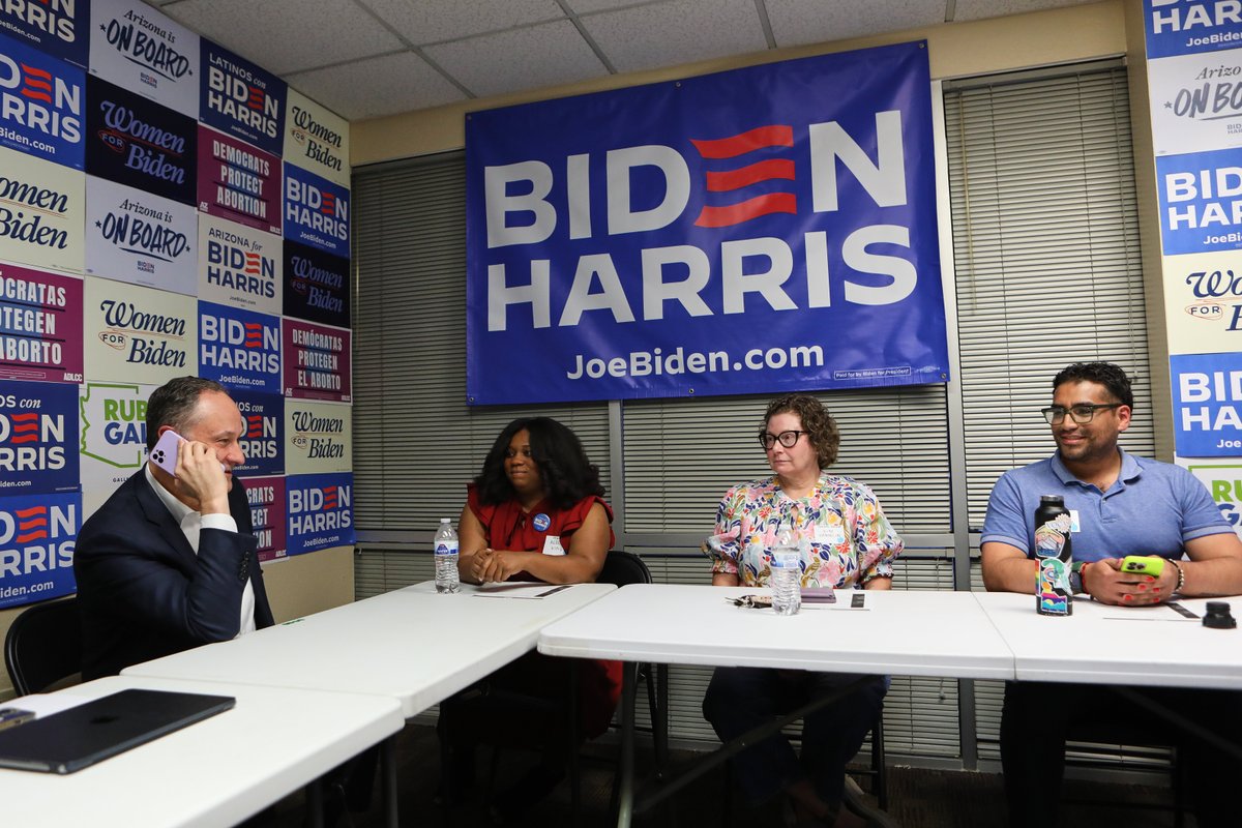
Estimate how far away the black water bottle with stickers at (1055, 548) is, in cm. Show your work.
Edge pixels: (1051, 495), (1054, 615)
Physical size ≈ 27.0 cm
Apparent size = √((1054 − 1051)² + (615 − 495)²) = 120 px
Focal length ≈ 780 px
Distance from the camera = focal length × physical size ÷ apparent size = 780 × 27.0 ÷ 120 = 175.5 cm
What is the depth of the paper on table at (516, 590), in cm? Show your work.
Edge pixels: (476, 588), (561, 591)
Physical size ≈ 25.0 cm
Apparent size = √((561 − 476)² + (591 − 588)²) = 85 px
Distance from the camera = focal length × physical size ÷ apparent size = 780 × 25.0 ÷ 85 = 229.4 cm
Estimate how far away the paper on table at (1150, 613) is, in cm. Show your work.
Edge pixels: (1102, 613), (1199, 616)
Physical size ≈ 21.3 cm
Apparent size = √((1199 − 1102)² + (616 − 613)²) = 97 px
Distance from the camera = focal length × physical size ÷ apparent size = 780 × 21.3 ÷ 97 = 171.3 cm
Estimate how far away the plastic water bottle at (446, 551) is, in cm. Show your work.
Edge pixels: (445, 517), (446, 593)
Physical size ≈ 22.8 cm
Apparent size = √((446 − 445)² + (593 − 517)²) = 76 px
Distance from the camera = focal length × physical size ÷ apparent size = 780 × 22.8 ÷ 76 = 234.0 cm
